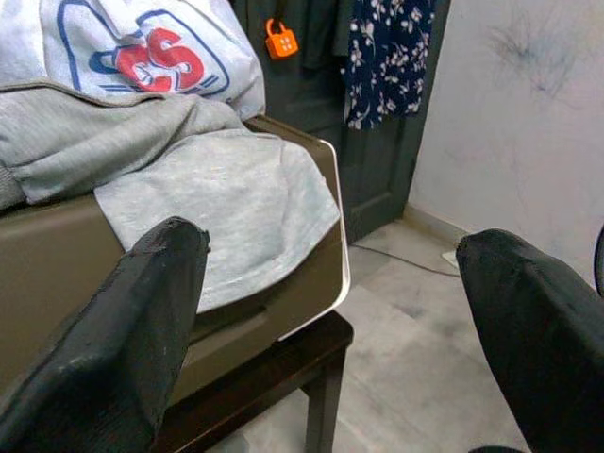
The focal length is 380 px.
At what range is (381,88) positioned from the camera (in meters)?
1.002

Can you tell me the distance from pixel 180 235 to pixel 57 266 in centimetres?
24.5

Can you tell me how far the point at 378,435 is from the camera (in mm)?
863

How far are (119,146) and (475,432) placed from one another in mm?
956

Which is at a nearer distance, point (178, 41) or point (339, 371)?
point (178, 41)

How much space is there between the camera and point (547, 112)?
1.133 meters

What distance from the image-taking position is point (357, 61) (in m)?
0.920

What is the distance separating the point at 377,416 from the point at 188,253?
948 mm

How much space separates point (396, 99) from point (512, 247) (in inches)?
44.56

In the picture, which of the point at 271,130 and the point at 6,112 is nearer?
the point at 6,112

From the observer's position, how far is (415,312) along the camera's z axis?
1.157 m

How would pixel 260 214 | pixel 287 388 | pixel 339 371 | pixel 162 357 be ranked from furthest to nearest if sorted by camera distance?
pixel 339 371, pixel 287 388, pixel 260 214, pixel 162 357

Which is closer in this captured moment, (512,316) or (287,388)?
(512,316)

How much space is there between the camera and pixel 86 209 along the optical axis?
0.934ft

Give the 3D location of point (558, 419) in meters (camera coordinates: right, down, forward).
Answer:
(0.043, 0.033, 0.065)

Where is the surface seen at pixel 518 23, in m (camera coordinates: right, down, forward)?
(0.627, -0.586, 1.120)

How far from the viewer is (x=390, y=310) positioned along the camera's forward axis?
116.2 centimetres

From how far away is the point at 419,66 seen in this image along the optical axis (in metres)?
1.113

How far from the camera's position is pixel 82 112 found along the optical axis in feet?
0.907

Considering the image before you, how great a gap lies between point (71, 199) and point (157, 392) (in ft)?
0.884

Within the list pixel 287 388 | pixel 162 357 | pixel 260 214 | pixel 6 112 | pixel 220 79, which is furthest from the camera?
pixel 287 388

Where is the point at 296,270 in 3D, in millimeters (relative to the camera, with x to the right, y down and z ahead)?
(-9, 53, 421)

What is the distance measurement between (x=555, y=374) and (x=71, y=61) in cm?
42.5
